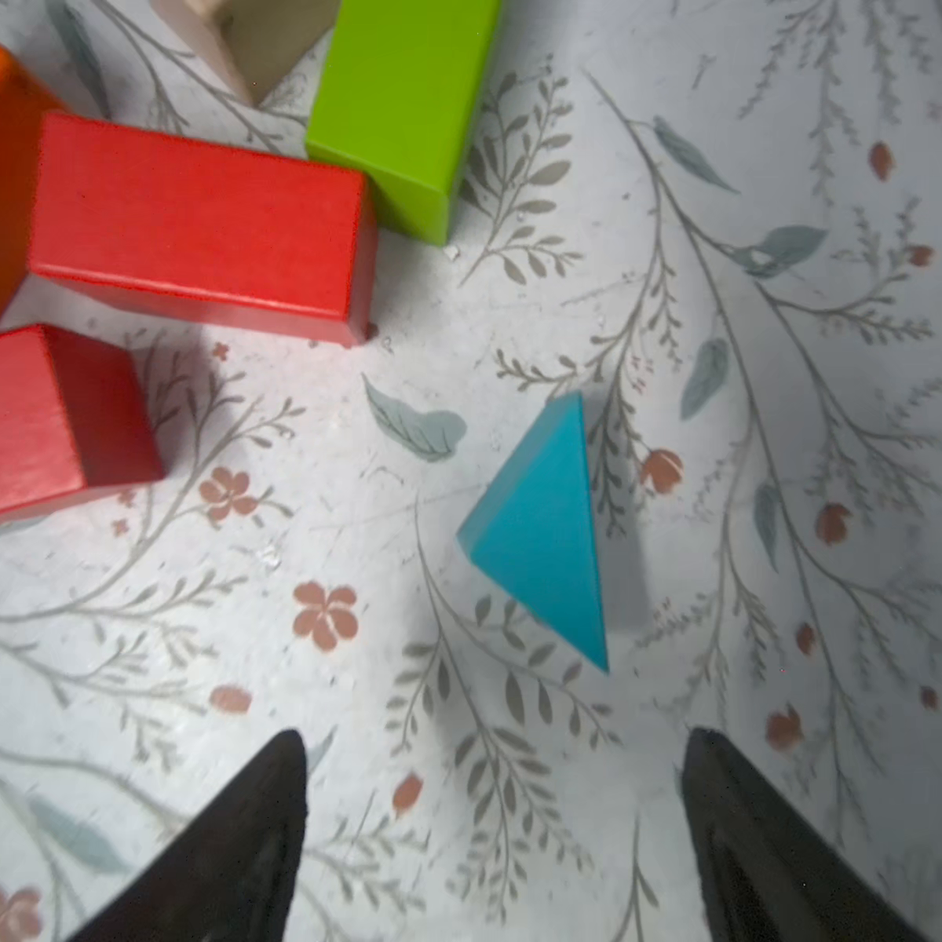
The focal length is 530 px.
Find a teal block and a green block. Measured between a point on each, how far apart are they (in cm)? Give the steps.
Teal block: pixel (530, 527), depth ≈ 10.8 cm
Green block: pixel (404, 70), depth ≈ 10.4 cm
Gap in the image plane ≈ 8.8 cm
Depth gap = 10.8 - 10.4 = 0.4 cm
Straight-line distance = sqrt(gap in the image plane^2 + depth gap^2) = sqrt(8.8^2 + 0.4^2) = 8.8 cm
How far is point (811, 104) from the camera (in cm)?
14.8
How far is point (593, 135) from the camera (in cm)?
13.9
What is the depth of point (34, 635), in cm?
12.3
